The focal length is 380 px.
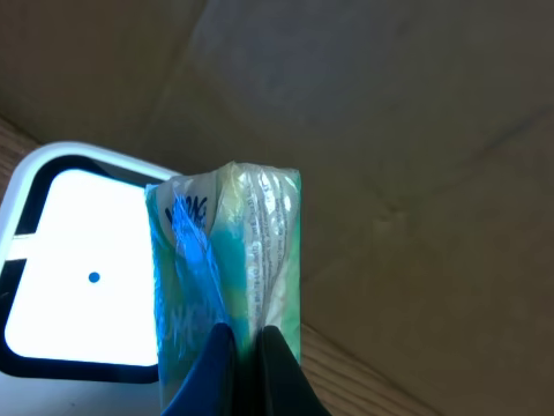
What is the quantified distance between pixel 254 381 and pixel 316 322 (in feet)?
0.71

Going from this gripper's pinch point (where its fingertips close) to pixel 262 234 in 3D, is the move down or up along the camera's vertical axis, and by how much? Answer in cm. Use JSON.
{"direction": "up", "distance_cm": 2.8}

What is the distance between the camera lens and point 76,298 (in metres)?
0.13

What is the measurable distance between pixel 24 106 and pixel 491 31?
26.2cm

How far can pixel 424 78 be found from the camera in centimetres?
16.4

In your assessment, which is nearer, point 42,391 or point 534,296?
point 42,391

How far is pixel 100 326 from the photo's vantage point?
0.13m

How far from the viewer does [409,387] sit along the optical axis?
303mm

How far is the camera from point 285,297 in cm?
9.8

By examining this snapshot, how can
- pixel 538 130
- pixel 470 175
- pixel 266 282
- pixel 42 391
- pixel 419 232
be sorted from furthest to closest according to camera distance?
pixel 419 232
pixel 470 175
pixel 538 130
pixel 42 391
pixel 266 282

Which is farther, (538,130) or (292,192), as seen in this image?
(538,130)

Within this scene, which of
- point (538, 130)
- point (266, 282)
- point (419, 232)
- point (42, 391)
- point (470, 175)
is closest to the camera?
point (266, 282)

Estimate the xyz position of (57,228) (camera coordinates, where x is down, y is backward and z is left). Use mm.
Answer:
(7, -134, 81)

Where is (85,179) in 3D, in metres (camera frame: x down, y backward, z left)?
(-0.011, -0.143, 0.075)

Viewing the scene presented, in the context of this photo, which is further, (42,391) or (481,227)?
(481,227)

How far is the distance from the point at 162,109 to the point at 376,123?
11.7 cm

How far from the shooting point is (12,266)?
124 mm

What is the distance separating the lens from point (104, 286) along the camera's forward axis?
0.14 meters

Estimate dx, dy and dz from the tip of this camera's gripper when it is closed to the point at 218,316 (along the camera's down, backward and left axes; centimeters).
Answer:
(-0.8, 0.3, 0.9)

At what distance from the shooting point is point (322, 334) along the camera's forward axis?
0.937ft

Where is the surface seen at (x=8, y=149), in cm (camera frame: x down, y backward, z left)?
(-3.7, -22.8, 17.1)

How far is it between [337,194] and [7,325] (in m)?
0.16

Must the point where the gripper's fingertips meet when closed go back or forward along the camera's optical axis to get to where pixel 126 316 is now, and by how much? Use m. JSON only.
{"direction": "forward", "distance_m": 0.045}

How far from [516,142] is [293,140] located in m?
0.10

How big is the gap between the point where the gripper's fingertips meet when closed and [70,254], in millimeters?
84

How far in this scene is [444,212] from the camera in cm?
20.2

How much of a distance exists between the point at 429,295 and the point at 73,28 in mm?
259
